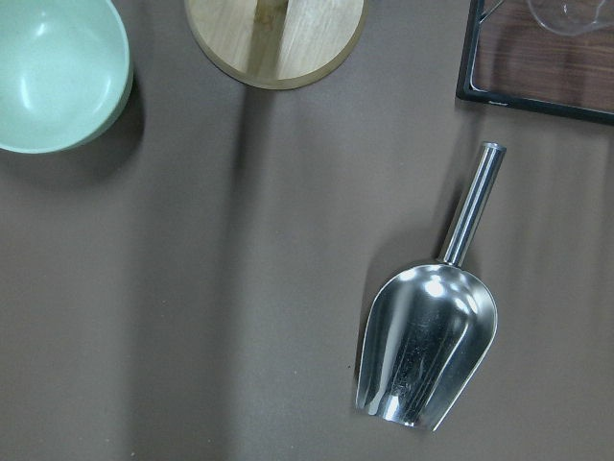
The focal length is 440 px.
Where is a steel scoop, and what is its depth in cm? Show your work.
Location: (427, 354)
Edge pixels: (412, 267), (496, 321)
Span in pixels = √((496 - 412)² + (321 - 267)²) = 100 px
True span ≈ 7.8 cm
Depth = focal length · true span / span in pixels = 440 · 7.8 / 100 = 34.3 cm
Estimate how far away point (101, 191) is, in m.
0.37
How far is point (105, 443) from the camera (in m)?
0.37
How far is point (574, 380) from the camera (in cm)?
38.6
